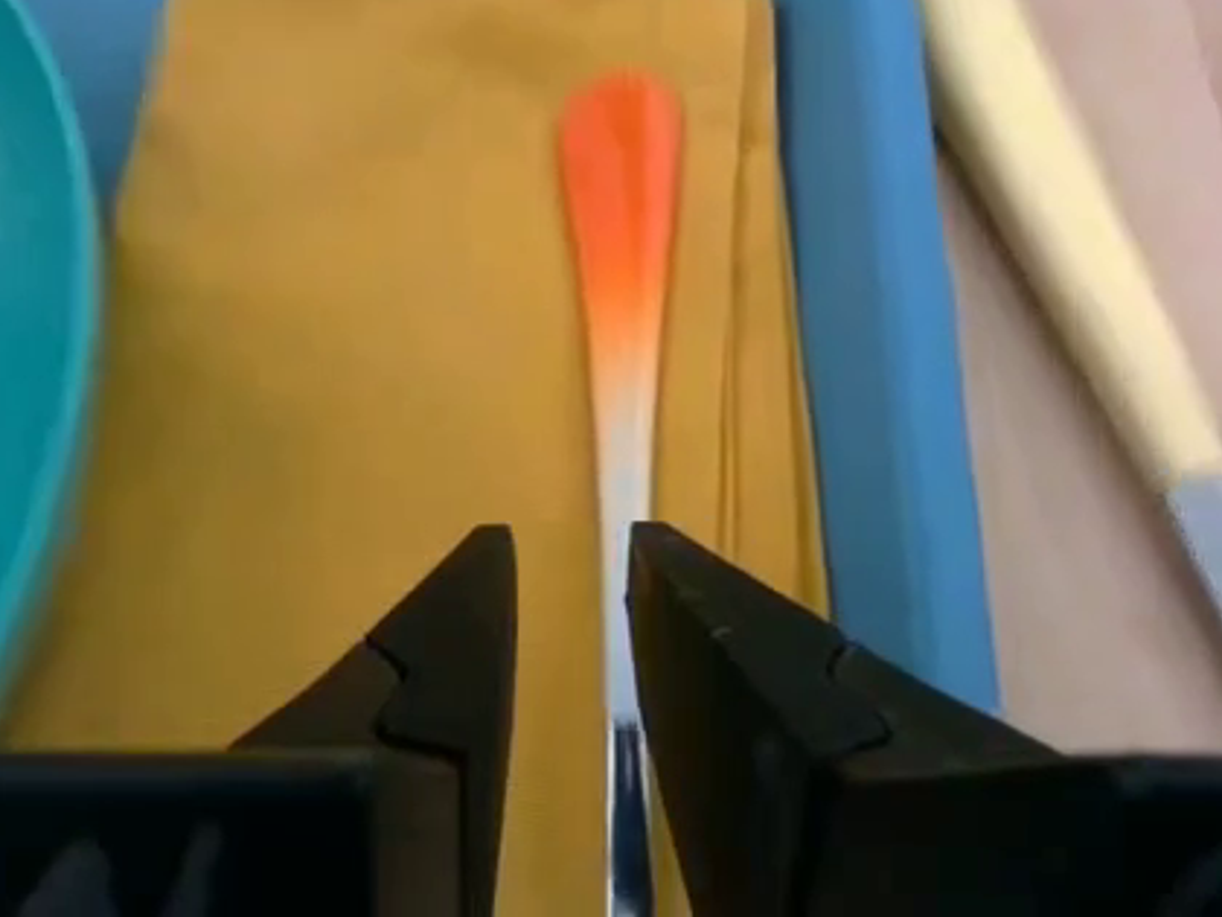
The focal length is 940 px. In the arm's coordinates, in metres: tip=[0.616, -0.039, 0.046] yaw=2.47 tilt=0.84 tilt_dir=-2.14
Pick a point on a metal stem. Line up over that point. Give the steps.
Metal stem: pixel (624, 499)
Where the gripper would land: (571, 614)
Offset right in the image ≈ 0.008 m
Offset up in the image ≈ 0.016 m
Image right, in the arm's axes = (cos(yaw), sin(yaw)) = (cos(2.47), sin(2.47)) = (-0.783, 0.622)
Image up, in the arm's axes = (-sin(yaw), cos(yaw)) = (-0.622, -0.783)
Move = offset right · image right + offset up · image up = 0.008 · (-0.783, 0.622) + 0.016 · (-0.622, -0.783) = (-0.016, -0.008) m
Goal = tip + move = (0.616, -0.039) + (-0.016, -0.008) = (0.600, -0.047) m
Distance to move = √((-0.016)² + (-0.008)²) = 0.018 m
Lined up before moving (within 0.02 m)? 0.018 < 0.02, so yes
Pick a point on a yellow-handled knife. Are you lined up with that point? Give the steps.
Yellow-handled knife: pixel (1069, 248)
Where the gripper would land: (571, 614)
Offset right in the image ≈ 0.083 m
Offset up in the image ≈ 0.057 m
Image right, in the arm's axes = (cos(yaw), sin(yaw)) = (cos(2.47), sin(2.47)) = (-0.783, 0.622)
Image up, in the arm's axes = (-sin(yaw), cos(yaw)) = (-0.622, -0.783)
Move = offset right · image right + offset up · image up = 0.083 · (-0.783, 0.622) + 0.057 · (-0.622, -0.783) = (-0.100, 0.007) m
Goal = tip + move = (0.616, -0.039) + (-0.100, 0.007) = (0.516, -0.032) m
Distance to move = √((-0.100)² + 0.007²) = 0.100 m
Lined up (within 0.02 m)? 0.100 ≥ 0.02, so no
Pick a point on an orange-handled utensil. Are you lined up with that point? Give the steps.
Orange-handled utensil: pixel (618, 216)
Where the gripper would land: (571, 614)
Offset right in the image ≈ 0.010 m
Offset up in the image ≈ 0.064 m
Image right, in the arm's axes = (cos(yaw), sin(yaw)) = (cos(2.47), sin(2.47)) = (-0.783, 0.622)
Image up, in the arm's axes = (-sin(yaw), cos(yaw)) = (-0.622, -0.783)
Move = offset right · image right + offset up · image up = 0.010 · (-0.783, 0.622) + 0.064 · (-0.622, -0.783) = (-0.048, -0.044) m
Goal = tip + move = (0.616, -0.039) + (-0.048, -0.044) = (0.568, -0.083) m
Distance to move = √((-0.048)² + (-0.044)²) = 0.065 m
Lined up (within 0.02 m)? 0.065 ≥ 0.02, so no
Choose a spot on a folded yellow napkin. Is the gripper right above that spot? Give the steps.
Folded yellow napkin: pixel (385, 278)
Where the gripper would land: (571, 614)
Offset right in the image ≈ -0.029 m
Offset up in the image ≈ 0.057 m
Image right, in the arm's axes = (cos(yaw), sin(yaw)) = (cos(2.47), sin(2.47)) = (-0.783, 0.622)
Image up, in the arm's axes = (-sin(yaw), cos(yaw)) = (-0.622, -0.783)
Move = offset right · image right + offset up · image up = -0.029 · (-0.783, 0.622) + 0.057 · (-0.622, -0.783) = (-0.013, -0.063) m
Goal = tip + move = (0.616, -0.039) + (-0.013, -0.063) = (0.603, -0.102) m
Distance to move = √((-0.013)² + (-0.063)²) = 0.064 m
Lined up (within 0.02 m)? 0.064 ≥ 0.02, so no
